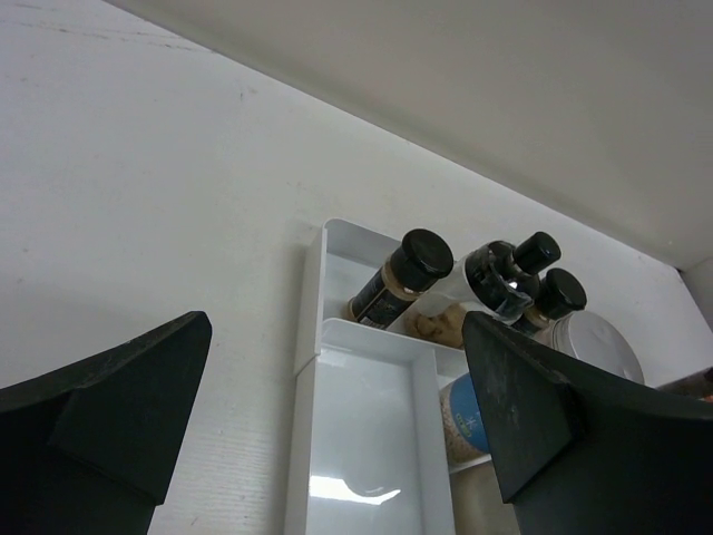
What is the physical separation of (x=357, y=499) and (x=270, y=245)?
0.699 ft

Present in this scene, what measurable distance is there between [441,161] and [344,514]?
1.556 ft

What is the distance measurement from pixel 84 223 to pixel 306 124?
0.922 feet

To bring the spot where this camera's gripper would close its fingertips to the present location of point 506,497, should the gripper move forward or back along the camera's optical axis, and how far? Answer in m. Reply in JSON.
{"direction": "back", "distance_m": 0.040}

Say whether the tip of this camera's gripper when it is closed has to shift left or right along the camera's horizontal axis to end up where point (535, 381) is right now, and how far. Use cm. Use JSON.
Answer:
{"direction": "right", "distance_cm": 4.5}

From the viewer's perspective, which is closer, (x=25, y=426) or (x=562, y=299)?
(x=25, y=426)

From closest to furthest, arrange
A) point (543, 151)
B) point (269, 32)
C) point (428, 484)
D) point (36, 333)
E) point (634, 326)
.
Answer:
point (36, 333) < point (428, 484) < point (269, 32) < point (634, 326) < point (543, 151)

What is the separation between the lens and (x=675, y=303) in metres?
0.70

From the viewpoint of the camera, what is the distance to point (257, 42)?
53.2 cm

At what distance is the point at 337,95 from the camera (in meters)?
0.57

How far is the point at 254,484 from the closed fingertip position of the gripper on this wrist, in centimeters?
17.3

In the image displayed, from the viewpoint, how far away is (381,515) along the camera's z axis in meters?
0.29

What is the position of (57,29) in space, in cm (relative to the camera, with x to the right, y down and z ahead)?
(-28.2, -23.7, 41.7)

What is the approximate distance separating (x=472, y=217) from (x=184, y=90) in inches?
14.56

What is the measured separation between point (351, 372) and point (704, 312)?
78.2 cm

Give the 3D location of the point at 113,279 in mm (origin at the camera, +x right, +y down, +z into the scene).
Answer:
(-164, 4, 301)

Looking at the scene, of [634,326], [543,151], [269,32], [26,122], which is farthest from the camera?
[543,151]

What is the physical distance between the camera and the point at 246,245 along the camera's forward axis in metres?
0.37

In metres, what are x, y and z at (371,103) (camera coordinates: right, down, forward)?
(0.031, -0.230, 0.583)

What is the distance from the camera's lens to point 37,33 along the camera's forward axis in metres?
0.40

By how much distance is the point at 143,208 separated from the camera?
1.133 feet

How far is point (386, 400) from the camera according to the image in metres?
0.34

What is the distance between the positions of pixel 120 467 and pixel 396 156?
0.52m

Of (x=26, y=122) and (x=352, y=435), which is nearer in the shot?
(x=352, y=435)

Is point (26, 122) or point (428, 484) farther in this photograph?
point (26, 122)

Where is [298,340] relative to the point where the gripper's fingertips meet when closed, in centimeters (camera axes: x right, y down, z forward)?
(-3.4, 3.5, 18.8)

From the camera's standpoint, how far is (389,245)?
1.320 ft
